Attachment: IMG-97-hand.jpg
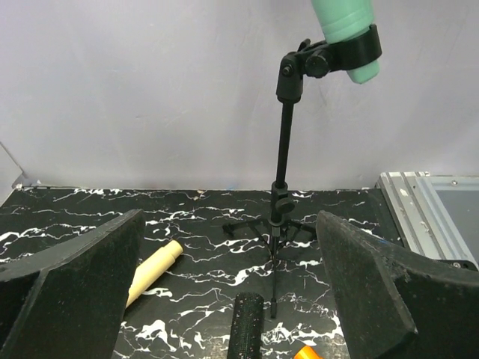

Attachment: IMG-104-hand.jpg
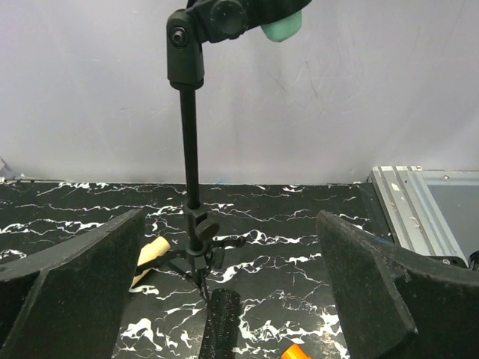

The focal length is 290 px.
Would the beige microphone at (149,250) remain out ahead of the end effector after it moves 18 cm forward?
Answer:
nope
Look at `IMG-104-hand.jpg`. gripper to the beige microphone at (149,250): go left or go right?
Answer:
left
